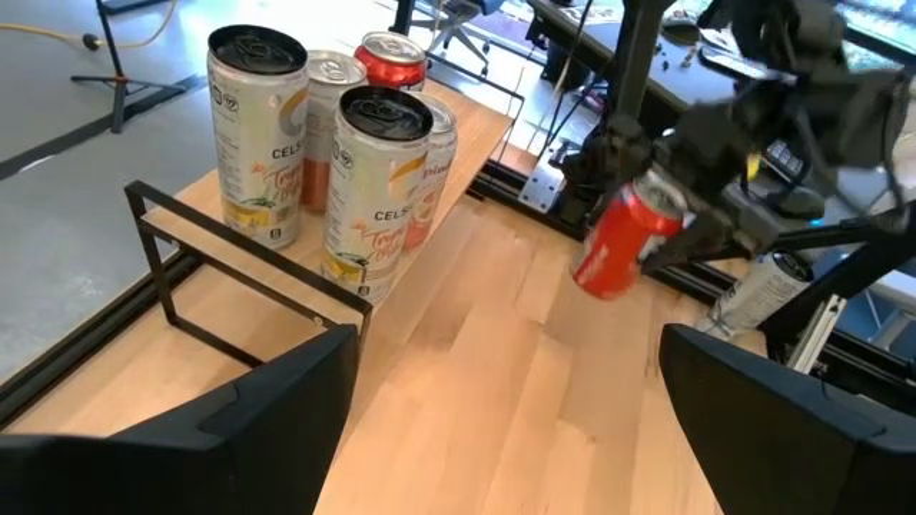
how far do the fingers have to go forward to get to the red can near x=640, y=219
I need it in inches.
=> Looks like 12.1 inches.
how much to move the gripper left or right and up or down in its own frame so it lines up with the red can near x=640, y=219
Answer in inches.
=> It's 5.8 inches to the right and 2.0 inches down.
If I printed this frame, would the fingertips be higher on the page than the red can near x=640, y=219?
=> No.
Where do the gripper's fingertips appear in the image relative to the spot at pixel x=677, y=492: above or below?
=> In the image, the gripper's fingertips are above the spot at pixel x=677, y=492.
